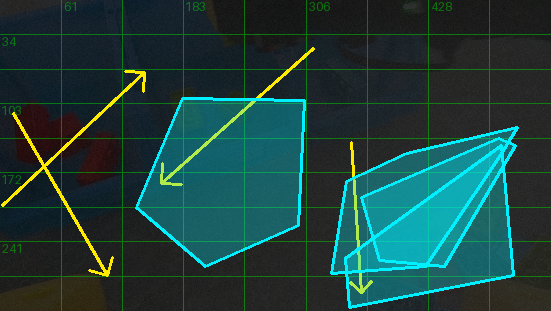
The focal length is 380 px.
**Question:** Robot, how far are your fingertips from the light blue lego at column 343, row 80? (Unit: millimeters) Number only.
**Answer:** 415

